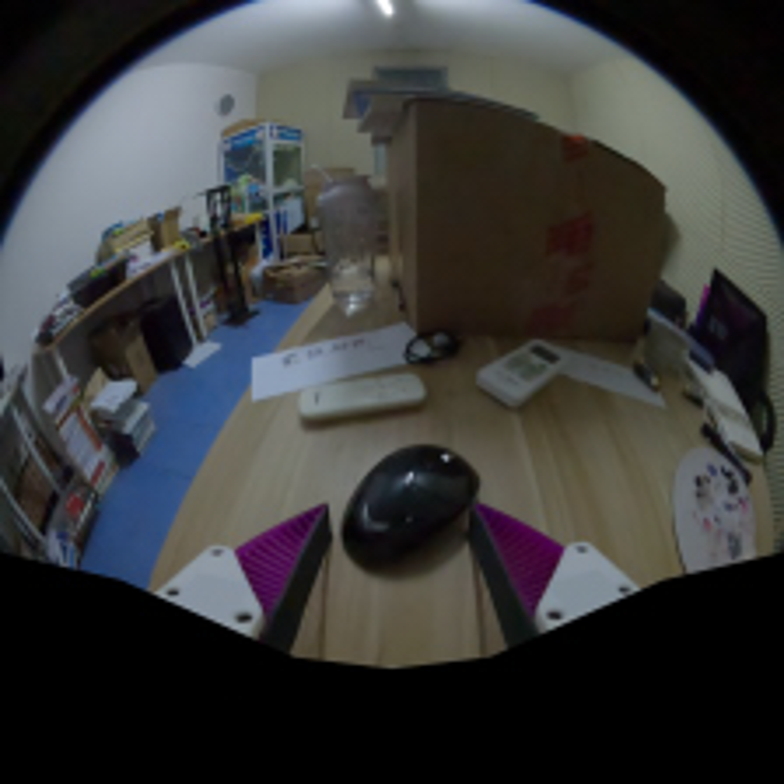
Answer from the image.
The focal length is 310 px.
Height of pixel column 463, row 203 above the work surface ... 18.0 cm
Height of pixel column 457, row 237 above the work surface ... 13.8 cm
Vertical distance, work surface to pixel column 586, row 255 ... 13.6 cm
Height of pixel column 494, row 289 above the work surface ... 7.3 cm
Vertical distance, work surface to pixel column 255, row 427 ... 0.0 cm
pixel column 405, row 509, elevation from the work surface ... 3.9 cm
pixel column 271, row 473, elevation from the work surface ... 0.0 cm
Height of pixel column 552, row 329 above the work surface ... 1.7 cm
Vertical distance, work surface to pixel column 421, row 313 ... 3.6 cm
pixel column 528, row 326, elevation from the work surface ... 2.1 cm
